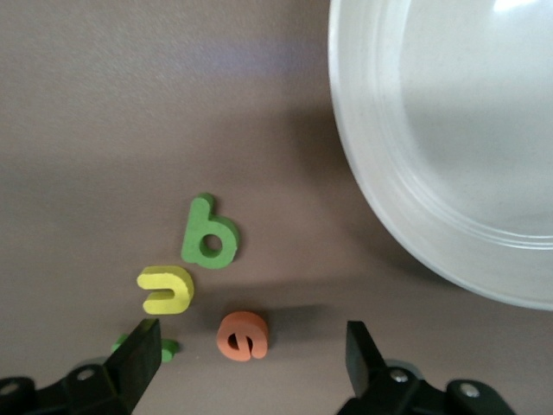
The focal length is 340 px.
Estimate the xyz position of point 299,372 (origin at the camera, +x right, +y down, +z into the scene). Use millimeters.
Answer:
(11, 89, 180)

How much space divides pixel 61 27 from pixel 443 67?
148 millimetres

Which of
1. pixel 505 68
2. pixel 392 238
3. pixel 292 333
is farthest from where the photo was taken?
pixel 292 333

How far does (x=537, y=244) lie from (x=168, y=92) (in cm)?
16.7

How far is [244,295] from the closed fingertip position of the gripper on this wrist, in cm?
1.8

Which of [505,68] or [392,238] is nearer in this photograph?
[505,68]

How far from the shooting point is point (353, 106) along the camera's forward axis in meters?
0.113

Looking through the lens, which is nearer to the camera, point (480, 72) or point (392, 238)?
point (480, 72)

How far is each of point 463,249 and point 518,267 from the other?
0.081ft

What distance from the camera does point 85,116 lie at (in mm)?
141

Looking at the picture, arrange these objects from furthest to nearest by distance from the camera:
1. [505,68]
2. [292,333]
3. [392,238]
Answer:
[292,333], [392,238], [505,68]

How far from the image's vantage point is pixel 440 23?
11.9 centimetres

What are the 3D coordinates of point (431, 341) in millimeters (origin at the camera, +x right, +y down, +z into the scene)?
(78, 68, 170)

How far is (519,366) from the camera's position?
0.172 metres

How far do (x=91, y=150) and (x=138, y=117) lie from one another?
0.027 m

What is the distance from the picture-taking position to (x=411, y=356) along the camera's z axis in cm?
17.3

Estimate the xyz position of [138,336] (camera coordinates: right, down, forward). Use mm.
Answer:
(-56, 51, 132)

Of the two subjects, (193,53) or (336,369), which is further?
(336,369)

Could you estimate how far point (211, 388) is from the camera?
18.7 centimetres

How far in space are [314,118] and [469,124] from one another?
0.061 meters

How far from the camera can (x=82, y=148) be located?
0.146m

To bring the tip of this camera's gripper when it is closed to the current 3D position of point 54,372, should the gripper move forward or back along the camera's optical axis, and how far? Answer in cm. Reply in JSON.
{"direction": "forward", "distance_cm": 2.5}

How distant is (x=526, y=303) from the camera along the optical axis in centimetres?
12.9

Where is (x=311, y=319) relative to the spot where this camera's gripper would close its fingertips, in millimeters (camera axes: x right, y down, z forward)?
(27, -4, 5)

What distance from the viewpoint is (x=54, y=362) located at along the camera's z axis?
0.612 ft

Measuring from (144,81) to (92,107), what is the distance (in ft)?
0.086

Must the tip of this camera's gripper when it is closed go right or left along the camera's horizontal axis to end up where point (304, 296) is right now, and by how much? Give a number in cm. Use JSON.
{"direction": "right", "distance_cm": 2.4}
